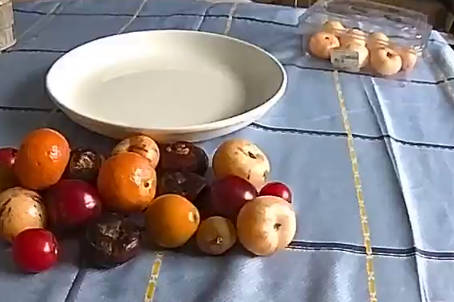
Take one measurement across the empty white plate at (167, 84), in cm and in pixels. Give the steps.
True span ≈ 25.5 cm
Opposite edges: (45, 85), (287, 85)
Span in pixels = 287 - 45 = 242 px
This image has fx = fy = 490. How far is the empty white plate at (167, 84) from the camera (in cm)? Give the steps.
Depth = focal length * true span / span in pixels = 490 * 25.5 / 242 = 51.6 cm
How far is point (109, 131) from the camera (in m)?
0.434
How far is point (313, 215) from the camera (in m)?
0.392
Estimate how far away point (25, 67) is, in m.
0.605
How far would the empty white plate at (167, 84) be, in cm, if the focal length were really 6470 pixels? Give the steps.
Depth = focal length * true span / span in pixels = 6470 * 25.5 / 242 = 681.8 cm
